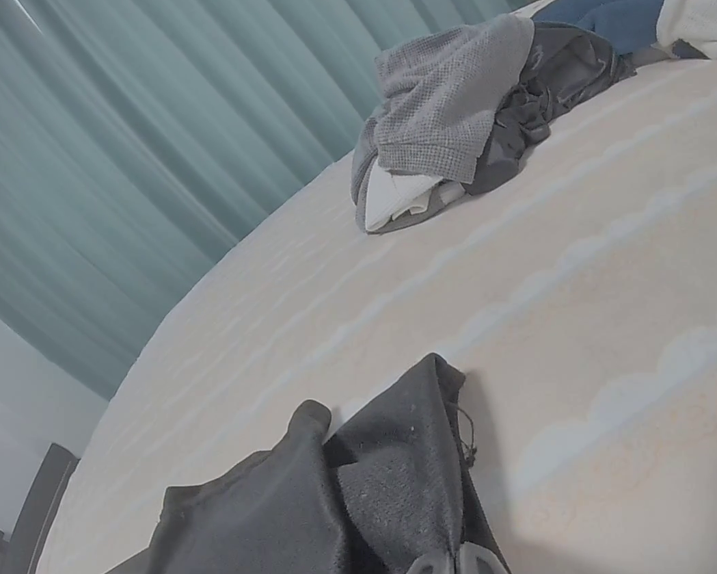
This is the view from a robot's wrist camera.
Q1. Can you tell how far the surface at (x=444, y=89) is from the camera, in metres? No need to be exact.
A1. I'd say 0.26m.

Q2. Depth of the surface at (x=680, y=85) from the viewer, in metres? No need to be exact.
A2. About 0.21m from the camera.

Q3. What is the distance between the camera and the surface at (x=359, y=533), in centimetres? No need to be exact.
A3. Roughly 11cm.

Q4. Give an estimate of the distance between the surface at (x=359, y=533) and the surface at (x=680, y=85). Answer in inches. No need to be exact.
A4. Just about 16in.

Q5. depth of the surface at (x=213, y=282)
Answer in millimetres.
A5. The surface at (x=213, y=282) sits about 1051mm away.

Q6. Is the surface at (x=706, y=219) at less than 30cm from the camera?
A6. Yes

